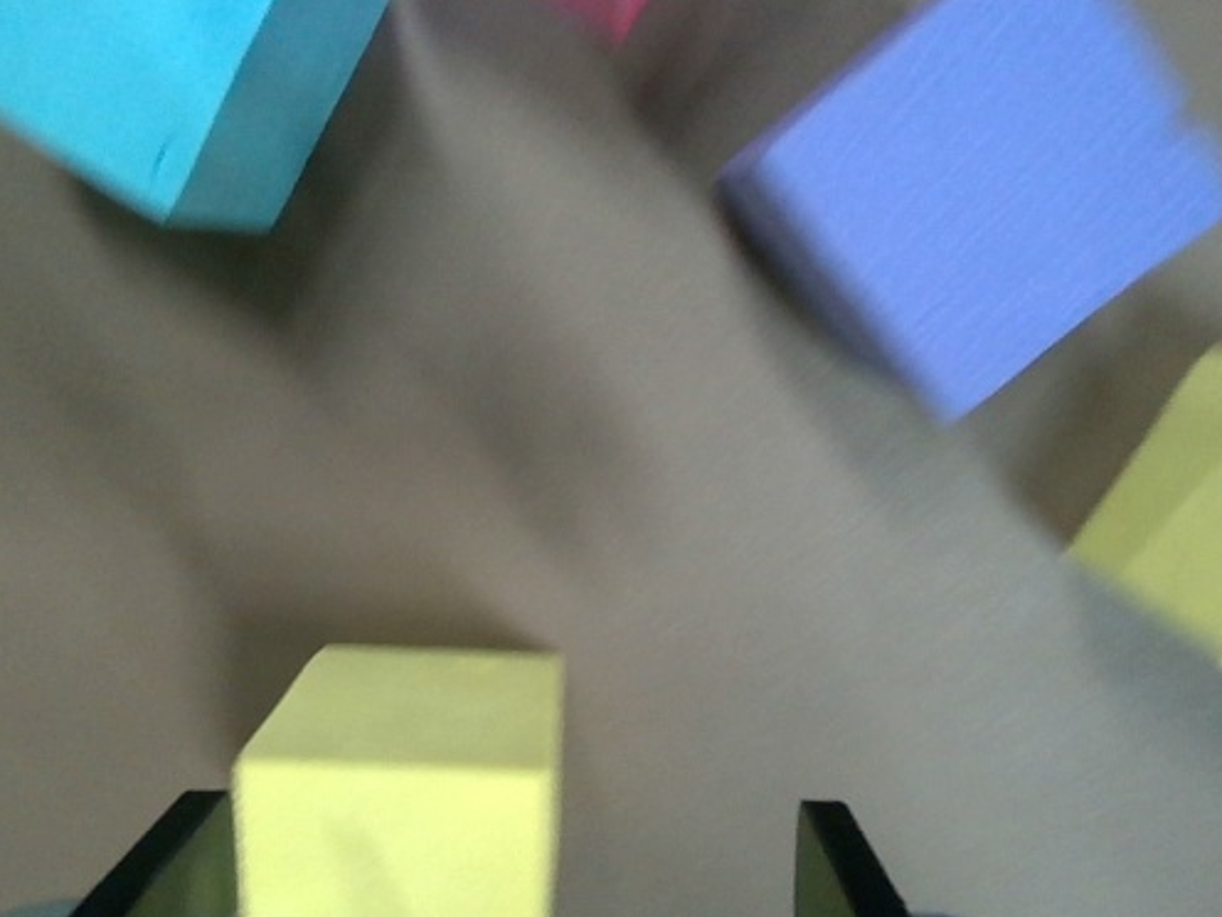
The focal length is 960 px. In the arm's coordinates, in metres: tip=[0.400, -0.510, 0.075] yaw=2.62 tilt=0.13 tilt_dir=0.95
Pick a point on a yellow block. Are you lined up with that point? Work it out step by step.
Yellow block: pixel (397, 785)
Spot straight below the gripper: (529, 744)
Error right in the image ≈ -0.026 m
Error up in the image ≈ -0.003 m
Image right, in the arm's axes = (cos(yaw), sin(yaw)) = (cos(2.62), sin(2.62)) = (-0.867, 0.498)
Image up, in the arm's axes = (-sin(yaw), cos(yaw)) = (-0.498, -0.867)
Move = error right * image right + error up * image up = -0.026 * (-0.867, 0.498) + (-0.003) * (-0.498, -0.867) = (0.024, -0.010) m
Goal = tip + move = (0.400, -0.510) + (0.024, -0.010) = (0.424, -0.520) m
Distance to move = sqrt(0.024^2 + (-0.010)^2) = 0.026 m
Lined up (within 0.02 m)? 0.026 >= 0.02, so no
